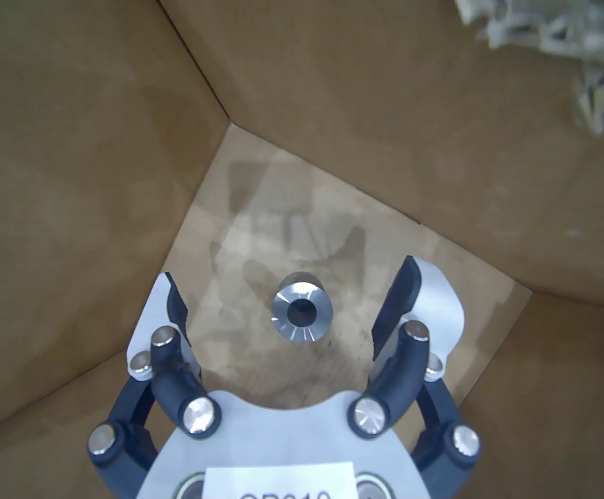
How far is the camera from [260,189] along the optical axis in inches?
7.38

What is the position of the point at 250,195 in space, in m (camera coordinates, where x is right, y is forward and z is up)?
(-0.037, 0.188, 0.045)

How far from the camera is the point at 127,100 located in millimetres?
98

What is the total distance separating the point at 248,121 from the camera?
16.3cm

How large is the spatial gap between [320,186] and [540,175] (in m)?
0.133

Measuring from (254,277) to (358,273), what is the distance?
8.7cm

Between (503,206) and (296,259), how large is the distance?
0.442ft

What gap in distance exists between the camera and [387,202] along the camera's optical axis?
175 mm

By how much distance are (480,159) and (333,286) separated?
0.132 m

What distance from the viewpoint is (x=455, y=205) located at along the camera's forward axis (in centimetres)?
12.5

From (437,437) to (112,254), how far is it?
0.176 metres

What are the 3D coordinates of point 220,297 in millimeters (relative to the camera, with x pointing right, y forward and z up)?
(-64, 196, -40)

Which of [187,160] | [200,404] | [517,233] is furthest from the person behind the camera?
[187,160]

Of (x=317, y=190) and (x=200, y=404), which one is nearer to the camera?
(x=200, y=404)

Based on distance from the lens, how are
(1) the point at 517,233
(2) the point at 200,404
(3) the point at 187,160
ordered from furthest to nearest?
(3) the point at 187,160
(1) the point at 517,233
(2) the point at 200,404

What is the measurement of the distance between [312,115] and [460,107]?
0.226ft

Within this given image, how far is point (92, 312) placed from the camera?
0.142 m

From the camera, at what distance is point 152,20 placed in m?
0.086

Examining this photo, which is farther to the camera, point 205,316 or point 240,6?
point 205,316

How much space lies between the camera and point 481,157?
0.265 feet

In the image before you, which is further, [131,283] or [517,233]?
[131,283]

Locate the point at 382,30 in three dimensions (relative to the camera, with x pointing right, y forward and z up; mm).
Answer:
(23, 56, 59)

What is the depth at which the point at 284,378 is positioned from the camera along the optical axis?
19.9 centimetres
